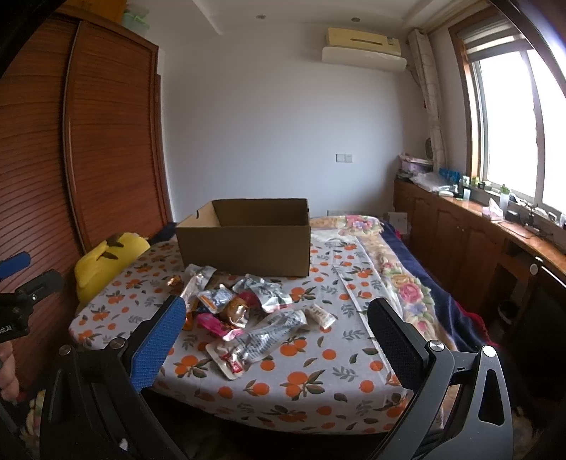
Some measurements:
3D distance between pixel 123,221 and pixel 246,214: 0.75 m
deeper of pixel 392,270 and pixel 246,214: pixel 392,270
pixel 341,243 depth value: 0.64 m
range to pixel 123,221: 0.91 m
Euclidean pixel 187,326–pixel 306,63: 2.40 m
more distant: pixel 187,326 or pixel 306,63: pixel 306,63
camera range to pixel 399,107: 1.85 m
